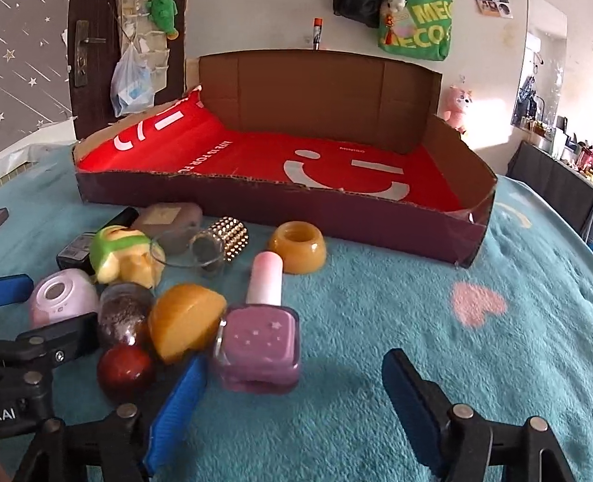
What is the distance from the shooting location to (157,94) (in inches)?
44.87

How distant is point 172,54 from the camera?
1.143 m

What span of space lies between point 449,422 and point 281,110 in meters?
0.432

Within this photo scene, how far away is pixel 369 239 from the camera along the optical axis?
19.9cm

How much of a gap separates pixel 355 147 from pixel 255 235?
0.262m

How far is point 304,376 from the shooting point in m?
0.116

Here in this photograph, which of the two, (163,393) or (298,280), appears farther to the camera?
(298,280)

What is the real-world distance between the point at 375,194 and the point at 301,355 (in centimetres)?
19.0

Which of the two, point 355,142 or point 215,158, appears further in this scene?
point 355,142

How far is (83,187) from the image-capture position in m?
0.228

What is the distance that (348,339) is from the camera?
134 mm

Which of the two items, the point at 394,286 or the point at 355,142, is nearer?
the point at 394,286

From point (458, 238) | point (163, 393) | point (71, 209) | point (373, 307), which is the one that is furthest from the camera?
point (71, 209)

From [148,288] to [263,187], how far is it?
94 mm

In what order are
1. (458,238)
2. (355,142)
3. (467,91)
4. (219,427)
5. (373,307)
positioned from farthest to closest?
(467,91)
(355,142)
(458,238)
(373,307)
(219,427)

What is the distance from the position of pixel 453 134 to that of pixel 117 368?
0.311m

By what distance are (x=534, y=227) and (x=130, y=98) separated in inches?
47.58

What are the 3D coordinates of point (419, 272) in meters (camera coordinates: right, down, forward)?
(0.083, 0.020, 0.181)

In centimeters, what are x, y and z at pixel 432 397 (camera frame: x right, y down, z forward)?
(4.0, 4.4, 6.8)

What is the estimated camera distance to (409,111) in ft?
1.181

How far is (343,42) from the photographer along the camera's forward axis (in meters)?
1.130

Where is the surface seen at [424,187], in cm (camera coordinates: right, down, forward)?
(13.7, -6.1, 28.8)

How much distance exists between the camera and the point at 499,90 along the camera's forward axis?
42.07 inches
